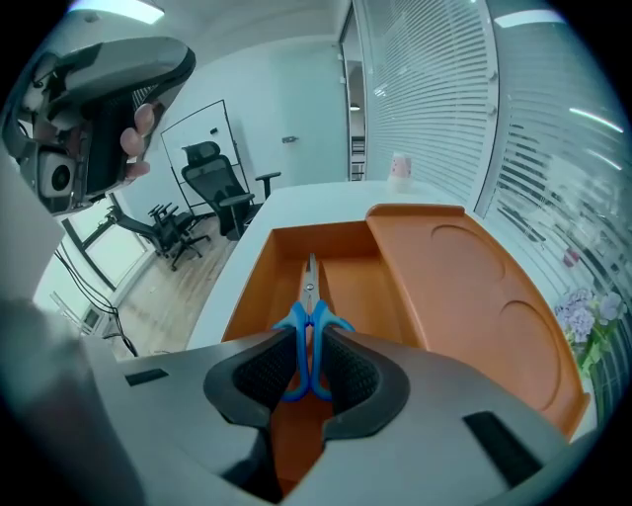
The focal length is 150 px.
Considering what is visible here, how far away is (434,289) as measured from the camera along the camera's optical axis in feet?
0.288

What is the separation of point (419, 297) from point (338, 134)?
7.564 feet

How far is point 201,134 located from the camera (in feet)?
4.631

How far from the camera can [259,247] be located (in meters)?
0.255

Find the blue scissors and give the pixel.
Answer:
(310, 286)

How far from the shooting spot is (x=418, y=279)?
0.096 meters

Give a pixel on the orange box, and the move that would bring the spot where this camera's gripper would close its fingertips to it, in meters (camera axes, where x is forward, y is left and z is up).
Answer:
(254, 295), offset (0.024, 0.048, 0.013)

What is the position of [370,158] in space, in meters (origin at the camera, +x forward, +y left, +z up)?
(1.046, -0.464, 0.769)

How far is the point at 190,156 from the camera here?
2.508 ft

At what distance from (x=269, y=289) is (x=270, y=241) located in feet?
0.180

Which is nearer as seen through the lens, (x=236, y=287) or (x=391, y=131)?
(x=236, y=287)

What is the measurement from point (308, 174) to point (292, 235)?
2224mm

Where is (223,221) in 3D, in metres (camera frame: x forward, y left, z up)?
(1.056, 0.708, 0.247)

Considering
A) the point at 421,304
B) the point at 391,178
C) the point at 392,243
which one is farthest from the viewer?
the point at 391,178

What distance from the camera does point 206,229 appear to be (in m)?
2.233

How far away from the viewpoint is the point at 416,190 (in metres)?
0.409

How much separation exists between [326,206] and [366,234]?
8.08 inches

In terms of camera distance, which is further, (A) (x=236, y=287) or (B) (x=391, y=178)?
(B) (x=391, y=178)

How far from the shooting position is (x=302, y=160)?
1.945 meters
